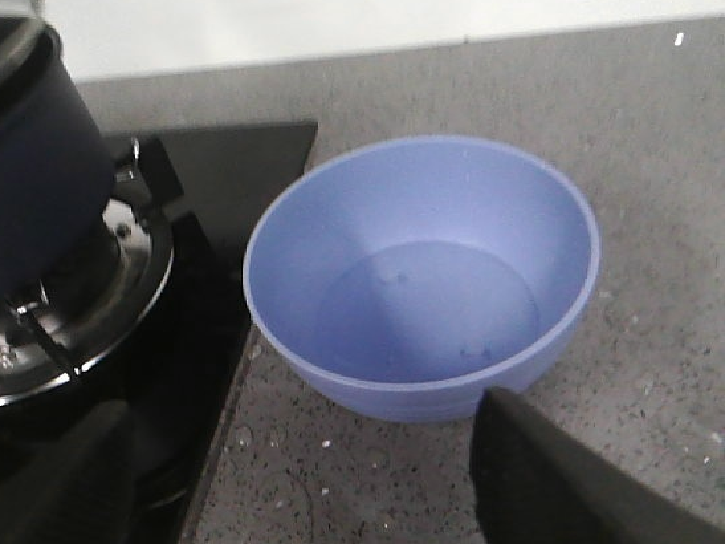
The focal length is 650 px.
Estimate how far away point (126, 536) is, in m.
0.290
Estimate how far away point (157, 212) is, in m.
0.427
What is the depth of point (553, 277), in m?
0.292
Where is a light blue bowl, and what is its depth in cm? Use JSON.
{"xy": [420, 272], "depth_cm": 34.1}
